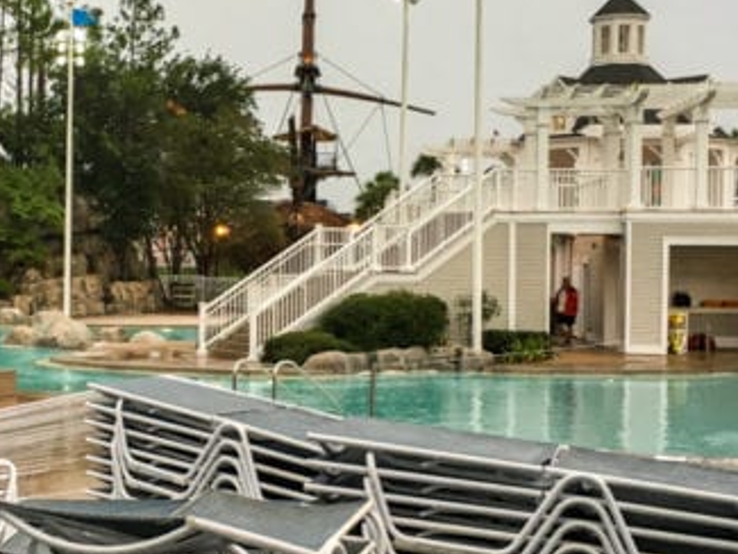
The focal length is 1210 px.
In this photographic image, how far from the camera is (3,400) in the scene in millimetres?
11733

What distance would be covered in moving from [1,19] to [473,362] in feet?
91.1

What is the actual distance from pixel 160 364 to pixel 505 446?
50.1 ft

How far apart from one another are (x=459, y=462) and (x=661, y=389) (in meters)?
14.9

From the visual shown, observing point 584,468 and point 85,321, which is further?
point 85,321

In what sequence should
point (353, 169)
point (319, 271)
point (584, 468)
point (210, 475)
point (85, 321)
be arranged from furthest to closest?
point (353, 169) → point (85, 321) → point (319, 271) → point (210, 475) → point (584, 468)

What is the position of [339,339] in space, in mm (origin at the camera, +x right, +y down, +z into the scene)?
(-527, 1088, 21165)

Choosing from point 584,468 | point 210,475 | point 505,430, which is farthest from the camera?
point 505,430

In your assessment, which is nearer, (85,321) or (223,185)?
(85,321)

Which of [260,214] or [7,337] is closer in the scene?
[7,337]

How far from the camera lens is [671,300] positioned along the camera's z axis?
26.8 metres

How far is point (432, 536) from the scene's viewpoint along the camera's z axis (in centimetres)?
509

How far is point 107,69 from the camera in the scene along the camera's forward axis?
42.1m

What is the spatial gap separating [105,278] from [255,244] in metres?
5.27

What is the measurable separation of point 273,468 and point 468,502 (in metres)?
1.11

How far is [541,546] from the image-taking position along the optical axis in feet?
15.3

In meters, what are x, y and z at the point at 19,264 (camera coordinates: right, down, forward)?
(-10.97, -0.40, 37.14)

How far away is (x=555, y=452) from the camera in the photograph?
5.05m

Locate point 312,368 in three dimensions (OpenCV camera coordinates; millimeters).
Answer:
(-910, 1460, 19242)

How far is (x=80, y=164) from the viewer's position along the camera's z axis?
133 ft

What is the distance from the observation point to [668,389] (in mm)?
19221

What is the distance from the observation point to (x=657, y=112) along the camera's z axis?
26501 millimetres

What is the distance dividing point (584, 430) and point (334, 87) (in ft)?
116
